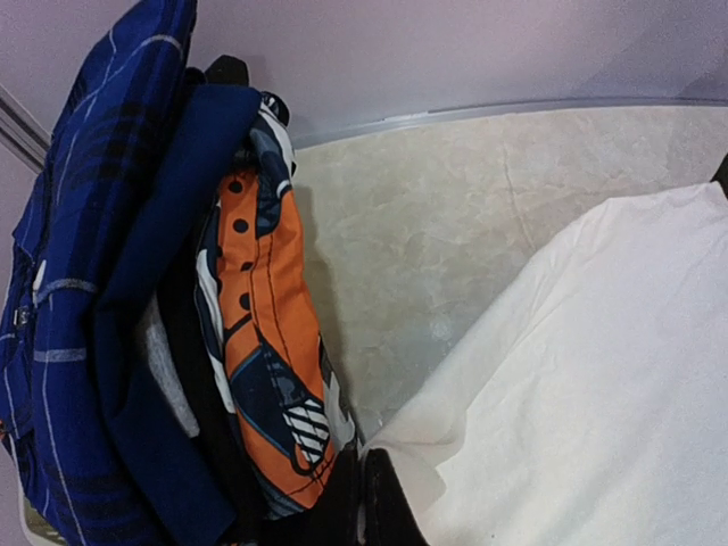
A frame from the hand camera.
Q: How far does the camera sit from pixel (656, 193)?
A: around 271mm
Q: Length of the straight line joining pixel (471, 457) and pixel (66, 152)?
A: around 280mm
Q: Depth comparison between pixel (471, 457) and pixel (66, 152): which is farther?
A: pixel (471, 457)
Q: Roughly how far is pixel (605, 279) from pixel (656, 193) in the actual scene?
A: around 112mm
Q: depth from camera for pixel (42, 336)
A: around 98mm
